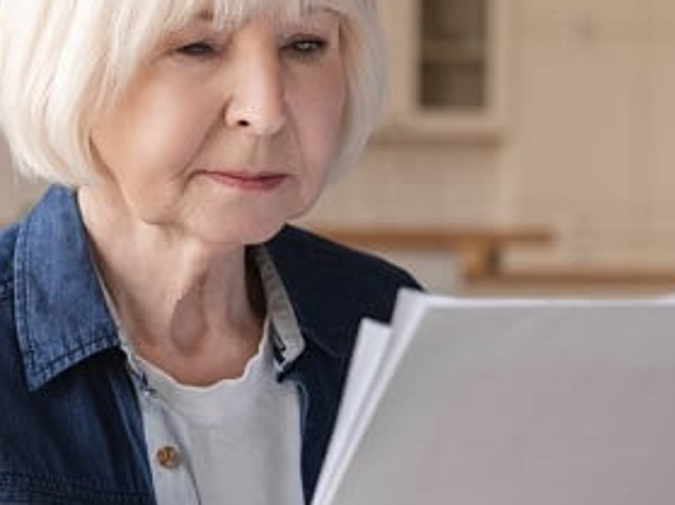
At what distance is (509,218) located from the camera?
874 cm

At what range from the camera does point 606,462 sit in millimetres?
1021

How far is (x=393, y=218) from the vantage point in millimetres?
8797

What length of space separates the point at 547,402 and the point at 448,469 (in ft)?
0.17

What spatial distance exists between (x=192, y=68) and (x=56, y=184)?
0.60ft

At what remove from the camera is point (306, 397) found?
1429 millimetres

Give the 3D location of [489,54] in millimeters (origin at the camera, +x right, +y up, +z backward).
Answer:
(578, 751, -8669)

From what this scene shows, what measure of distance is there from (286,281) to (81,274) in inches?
6.9

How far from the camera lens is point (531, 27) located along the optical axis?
28.4 ft

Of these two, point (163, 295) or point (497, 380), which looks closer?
point (497, 380)

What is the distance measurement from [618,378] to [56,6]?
1.43ft

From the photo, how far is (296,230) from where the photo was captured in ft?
5.13

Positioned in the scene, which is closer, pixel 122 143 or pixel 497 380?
pixel 497 380

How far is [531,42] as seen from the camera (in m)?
8.65

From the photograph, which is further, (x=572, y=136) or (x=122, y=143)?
(x=572, y=136)

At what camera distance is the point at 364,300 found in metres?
1.52

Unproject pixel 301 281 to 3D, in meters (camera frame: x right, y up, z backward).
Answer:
(-0.02, -0.02, -1.49)

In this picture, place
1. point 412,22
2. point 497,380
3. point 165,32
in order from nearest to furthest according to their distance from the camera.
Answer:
point 497,380
point 165,32
point 412,22

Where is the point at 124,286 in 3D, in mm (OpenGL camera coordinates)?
(-131, -21, -1418)

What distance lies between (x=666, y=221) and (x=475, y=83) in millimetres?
906

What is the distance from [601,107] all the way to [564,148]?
0.69 feet

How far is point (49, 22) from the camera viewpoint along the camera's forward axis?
127 centimetres

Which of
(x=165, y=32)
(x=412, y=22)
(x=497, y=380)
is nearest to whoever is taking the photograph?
(x=497, y=380)
